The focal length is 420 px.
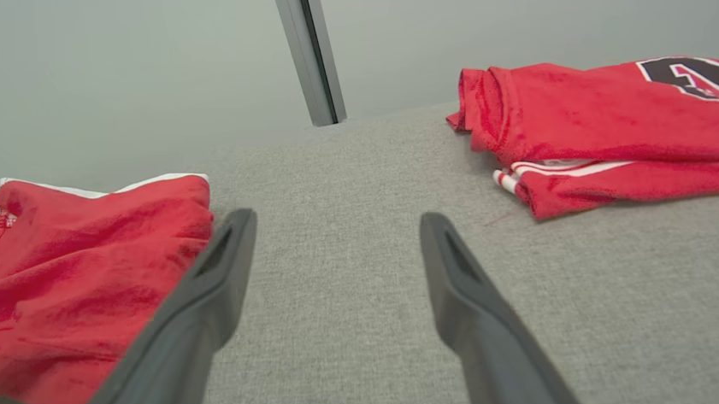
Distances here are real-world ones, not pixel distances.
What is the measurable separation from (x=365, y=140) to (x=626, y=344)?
258 mm

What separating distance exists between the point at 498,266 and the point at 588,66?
0.586 meters

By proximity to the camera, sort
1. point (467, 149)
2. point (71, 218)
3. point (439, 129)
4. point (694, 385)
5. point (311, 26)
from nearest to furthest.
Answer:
point (694, 385) < point (71, 218) < point (467, 149) < point (439, 129) < point (311, 26)

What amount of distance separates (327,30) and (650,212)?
54.4 centimetres

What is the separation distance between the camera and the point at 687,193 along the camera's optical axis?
0.770ft

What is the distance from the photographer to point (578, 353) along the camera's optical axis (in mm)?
177

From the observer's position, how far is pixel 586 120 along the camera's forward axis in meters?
0.276

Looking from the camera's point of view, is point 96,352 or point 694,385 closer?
point 694,385

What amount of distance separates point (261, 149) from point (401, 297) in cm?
25.4

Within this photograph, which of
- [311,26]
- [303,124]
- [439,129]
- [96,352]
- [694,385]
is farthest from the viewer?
[303,124]

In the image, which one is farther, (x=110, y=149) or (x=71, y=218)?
(x=110, y=149)

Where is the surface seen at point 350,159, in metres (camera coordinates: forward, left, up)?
(0.352, 0.008, 0.037)

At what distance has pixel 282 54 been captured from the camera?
0.672 m

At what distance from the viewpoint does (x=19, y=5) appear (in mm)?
635

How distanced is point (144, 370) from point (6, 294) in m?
0.194

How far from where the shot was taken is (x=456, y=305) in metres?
0.081

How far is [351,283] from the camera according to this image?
0.230m

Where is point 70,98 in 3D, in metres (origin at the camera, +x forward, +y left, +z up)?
(0.726, 0.525, 0.188)

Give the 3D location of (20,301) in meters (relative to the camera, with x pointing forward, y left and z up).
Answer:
(0.192, 0.164, -0.048)

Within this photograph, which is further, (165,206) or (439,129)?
(439,129)

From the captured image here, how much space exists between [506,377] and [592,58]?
729 mm

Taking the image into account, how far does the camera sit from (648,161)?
251 mm

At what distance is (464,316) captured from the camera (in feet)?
0.258
